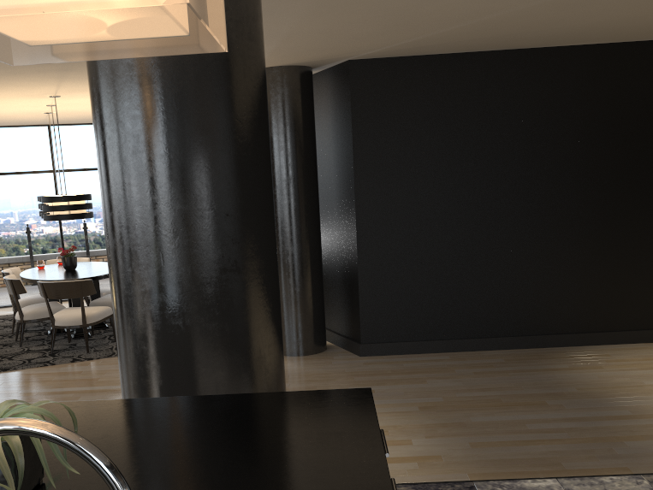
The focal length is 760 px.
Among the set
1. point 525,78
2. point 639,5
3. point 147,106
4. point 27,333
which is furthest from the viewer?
point 27,333

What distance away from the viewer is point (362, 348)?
23.6 feet

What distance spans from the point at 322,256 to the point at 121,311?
4.73 metres

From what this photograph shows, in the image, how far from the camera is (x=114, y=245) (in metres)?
3.29

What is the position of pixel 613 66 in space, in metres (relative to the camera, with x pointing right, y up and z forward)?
(2.53, 1.57, 7.00)

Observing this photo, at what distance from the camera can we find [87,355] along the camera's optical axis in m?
7.79

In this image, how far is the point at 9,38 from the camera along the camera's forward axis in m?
1.91

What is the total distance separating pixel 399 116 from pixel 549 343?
100 inches

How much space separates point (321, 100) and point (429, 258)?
75.6 inches

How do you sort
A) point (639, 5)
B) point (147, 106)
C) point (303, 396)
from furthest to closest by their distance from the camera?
point (639, 5) > point (147, 106) > point (303, 396)

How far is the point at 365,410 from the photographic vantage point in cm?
211

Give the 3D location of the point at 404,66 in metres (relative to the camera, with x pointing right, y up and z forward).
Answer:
(0.69, 1.59, 6.99)

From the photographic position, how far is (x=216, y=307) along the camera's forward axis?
3362mm

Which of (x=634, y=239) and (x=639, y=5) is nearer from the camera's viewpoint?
(x=639, y=5)

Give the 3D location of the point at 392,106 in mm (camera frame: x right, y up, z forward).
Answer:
(591, 1241, 7023)

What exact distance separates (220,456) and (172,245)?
1599mm

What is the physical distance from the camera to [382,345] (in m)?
7.20

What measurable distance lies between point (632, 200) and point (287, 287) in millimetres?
3282

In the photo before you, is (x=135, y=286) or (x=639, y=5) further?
(x=639, y=5)

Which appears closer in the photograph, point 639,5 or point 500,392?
point 639,5

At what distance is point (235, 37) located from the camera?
134 inches

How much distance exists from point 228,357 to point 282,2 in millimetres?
2262

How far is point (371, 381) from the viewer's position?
6306mm
